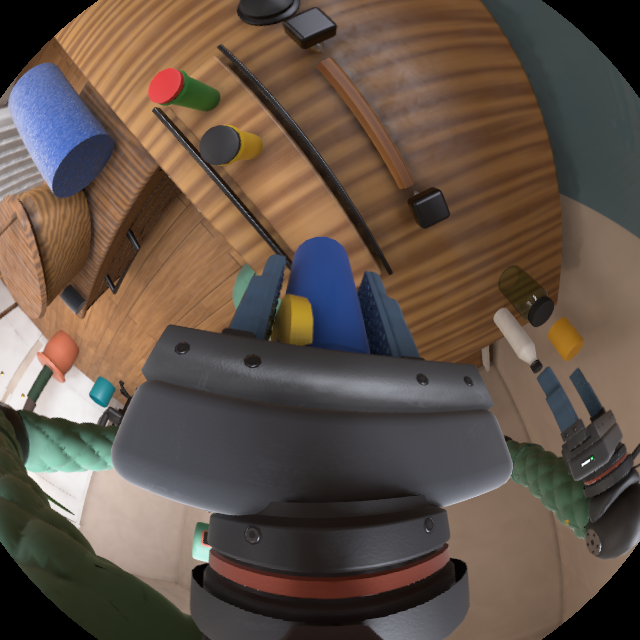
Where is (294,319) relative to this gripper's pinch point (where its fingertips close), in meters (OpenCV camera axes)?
(-0.011, 0.028, -0.067)

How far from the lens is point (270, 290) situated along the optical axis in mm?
109

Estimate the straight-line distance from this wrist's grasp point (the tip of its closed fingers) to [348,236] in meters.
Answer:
0.274

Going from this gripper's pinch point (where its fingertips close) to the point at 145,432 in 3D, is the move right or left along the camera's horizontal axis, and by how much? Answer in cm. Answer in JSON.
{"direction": "left", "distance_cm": 4.0}

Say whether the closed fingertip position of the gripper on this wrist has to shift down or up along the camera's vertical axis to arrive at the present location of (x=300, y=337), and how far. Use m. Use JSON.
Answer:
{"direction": "down", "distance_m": 0.035}

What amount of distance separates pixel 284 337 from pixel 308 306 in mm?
15

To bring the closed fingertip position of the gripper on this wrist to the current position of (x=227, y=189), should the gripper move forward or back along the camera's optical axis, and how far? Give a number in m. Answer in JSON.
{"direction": "forward", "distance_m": 0.170}

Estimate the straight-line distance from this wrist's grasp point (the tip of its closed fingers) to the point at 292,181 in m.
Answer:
0.268

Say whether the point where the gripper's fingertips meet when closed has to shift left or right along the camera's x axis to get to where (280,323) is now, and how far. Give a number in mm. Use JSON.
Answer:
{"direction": "left", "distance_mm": 19}

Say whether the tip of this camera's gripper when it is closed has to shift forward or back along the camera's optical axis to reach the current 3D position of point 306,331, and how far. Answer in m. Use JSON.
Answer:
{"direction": "back", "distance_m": 0.067}

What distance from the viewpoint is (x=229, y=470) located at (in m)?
0.037

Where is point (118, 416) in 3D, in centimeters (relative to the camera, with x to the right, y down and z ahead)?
(-252.6, 120.9, 199.2)

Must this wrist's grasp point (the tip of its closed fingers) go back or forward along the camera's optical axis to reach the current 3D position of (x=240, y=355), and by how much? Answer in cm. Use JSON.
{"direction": "back", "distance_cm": 9.0}

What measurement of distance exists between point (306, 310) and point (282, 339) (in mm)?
15

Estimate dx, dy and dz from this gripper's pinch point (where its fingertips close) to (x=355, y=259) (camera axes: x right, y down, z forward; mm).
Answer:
(64, -84, 271)

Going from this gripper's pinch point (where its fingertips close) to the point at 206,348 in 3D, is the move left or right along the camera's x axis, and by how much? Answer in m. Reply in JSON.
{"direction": "left", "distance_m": 0.033}

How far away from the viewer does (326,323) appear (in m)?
0.091

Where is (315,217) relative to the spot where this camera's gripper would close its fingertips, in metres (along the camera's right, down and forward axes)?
(-0.010, -0.144, 0.220)

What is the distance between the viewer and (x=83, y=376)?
238.0 centimetres

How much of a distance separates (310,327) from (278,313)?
0.034m
